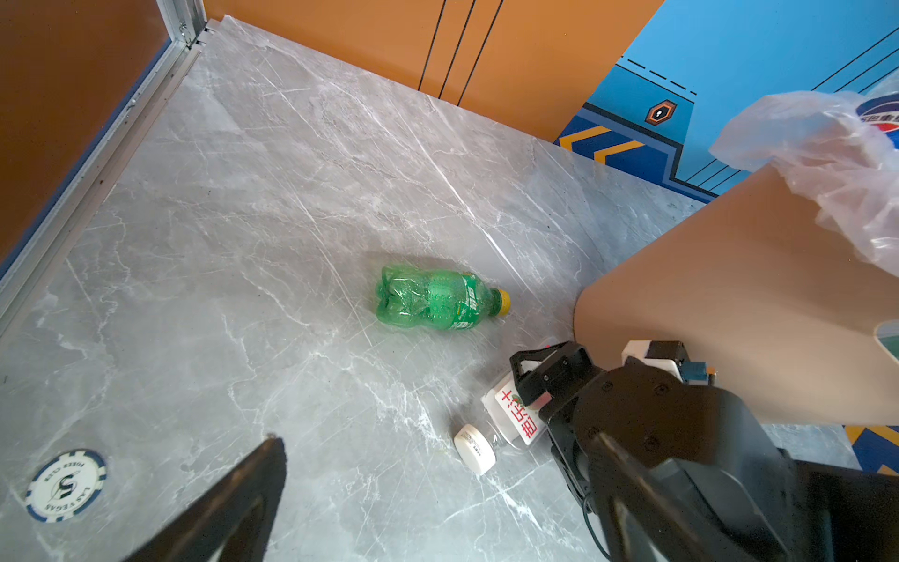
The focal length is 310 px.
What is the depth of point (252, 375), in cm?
28.6
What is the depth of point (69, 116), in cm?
32.7
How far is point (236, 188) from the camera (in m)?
0.35
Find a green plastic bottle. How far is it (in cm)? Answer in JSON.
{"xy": [445, 299], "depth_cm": 32.1}
